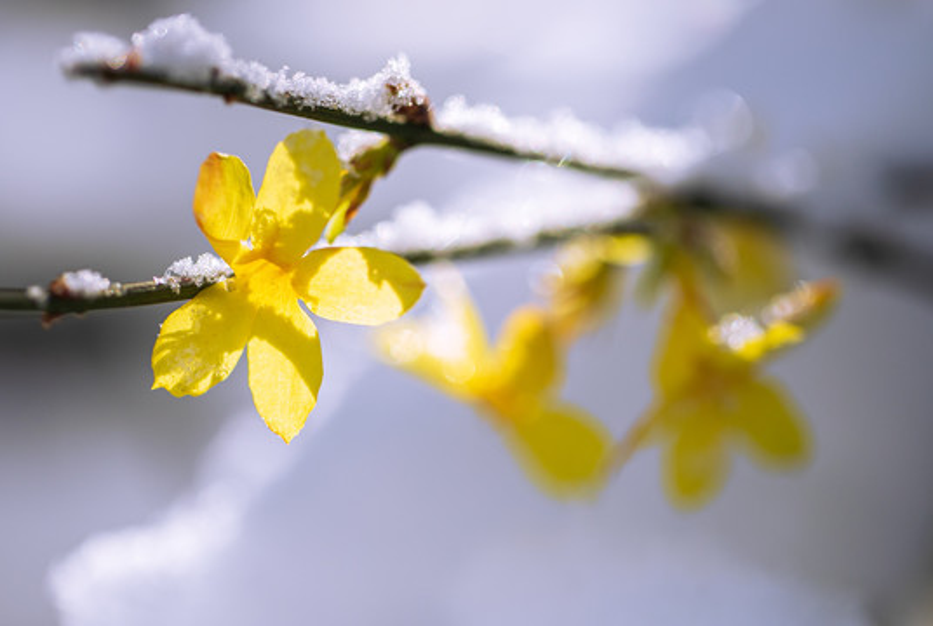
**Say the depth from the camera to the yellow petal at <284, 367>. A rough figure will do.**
Around 12 centimetres.

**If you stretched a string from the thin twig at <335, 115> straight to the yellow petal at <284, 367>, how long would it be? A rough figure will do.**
Around 2 centimetres.

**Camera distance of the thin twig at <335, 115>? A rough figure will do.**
Around 11 centimetres.

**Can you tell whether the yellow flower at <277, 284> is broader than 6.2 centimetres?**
No.

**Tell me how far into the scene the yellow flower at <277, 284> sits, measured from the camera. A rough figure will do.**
Around 12 centimetres.

